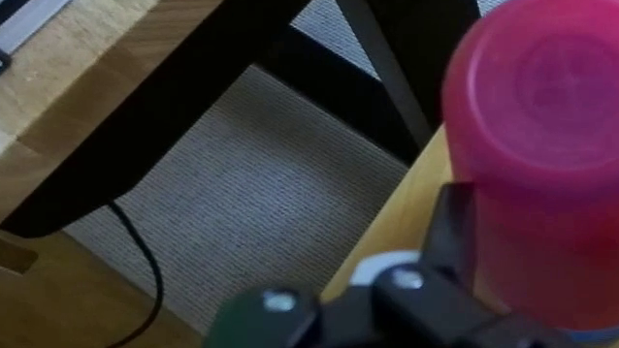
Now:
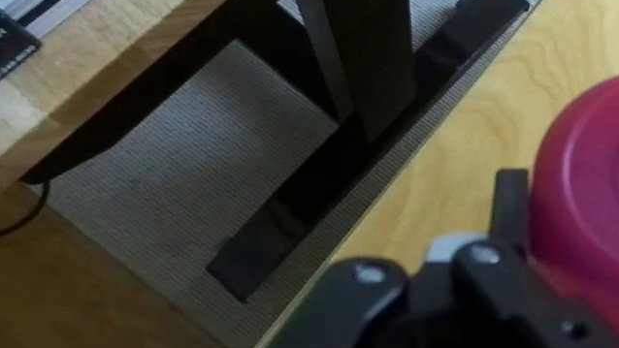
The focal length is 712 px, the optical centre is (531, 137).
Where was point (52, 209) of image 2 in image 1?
[169, 312]
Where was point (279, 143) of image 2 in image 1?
hidden
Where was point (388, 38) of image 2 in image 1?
hidden
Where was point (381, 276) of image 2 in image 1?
on the gripper
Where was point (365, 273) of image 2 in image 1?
on the gripper
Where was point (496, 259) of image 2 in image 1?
on the gripper
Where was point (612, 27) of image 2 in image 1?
out of view
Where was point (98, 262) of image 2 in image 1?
out of view
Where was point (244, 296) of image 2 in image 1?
out of view
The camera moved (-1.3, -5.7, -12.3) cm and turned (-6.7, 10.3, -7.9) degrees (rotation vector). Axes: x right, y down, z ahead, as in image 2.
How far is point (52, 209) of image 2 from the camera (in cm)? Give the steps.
In image 1: (169, 312)
Lens distortion: small
Corrected for the turn = (169, 312) rotated by (6.7, -10.3, 7.9) degrees = (-19, 176)
Parallax in x = -19 - 52 = -71 px
Pixels from centre = -19 - 531 = -550 px
Depth = (focal length * move right - pixels from centre * move ahead) / parallax = (712 * (-1.3) - (-550) * (-12.3)) / (-71) = (-925.6 - 6765) / (-71) = -7690.6 / (-71) = 108.3 cm
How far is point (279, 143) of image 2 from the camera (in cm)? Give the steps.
In image 1: hidden, so can't triangulate
Depth: about 115.5 cm
